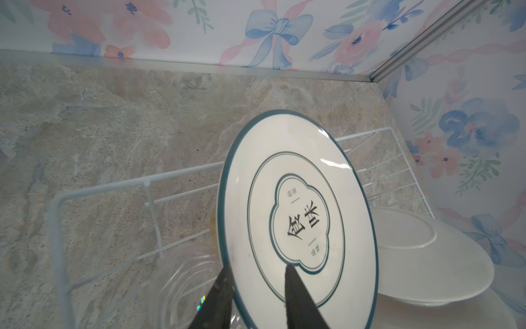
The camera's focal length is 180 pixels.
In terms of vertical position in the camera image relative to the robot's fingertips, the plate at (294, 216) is further up.
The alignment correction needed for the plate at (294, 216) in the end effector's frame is 3.5 cm to the right and 2.6 cm down.
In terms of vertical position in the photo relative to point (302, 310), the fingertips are further up.
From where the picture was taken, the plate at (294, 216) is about 17.2 cm away.
